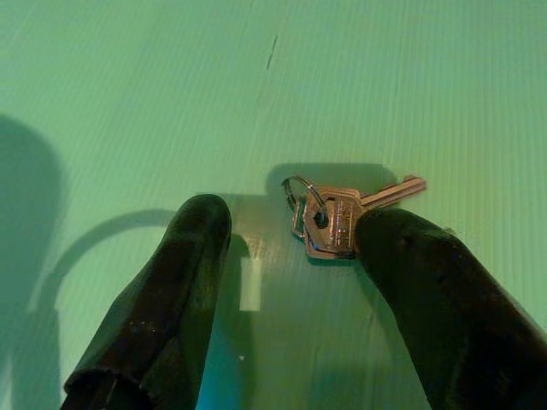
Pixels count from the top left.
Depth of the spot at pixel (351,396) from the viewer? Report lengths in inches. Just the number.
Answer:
3.7
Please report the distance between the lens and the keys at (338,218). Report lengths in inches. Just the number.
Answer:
4.2
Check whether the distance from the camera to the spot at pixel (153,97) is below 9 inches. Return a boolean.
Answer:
True
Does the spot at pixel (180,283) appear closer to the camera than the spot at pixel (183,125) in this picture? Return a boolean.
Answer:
True
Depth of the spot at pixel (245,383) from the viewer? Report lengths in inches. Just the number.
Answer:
3.8
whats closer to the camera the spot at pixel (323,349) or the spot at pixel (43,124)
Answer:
spot at pixel (323,349)
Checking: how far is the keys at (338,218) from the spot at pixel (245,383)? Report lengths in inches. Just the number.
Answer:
2.2
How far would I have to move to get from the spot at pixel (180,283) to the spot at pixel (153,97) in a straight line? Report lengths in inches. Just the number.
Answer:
3.9
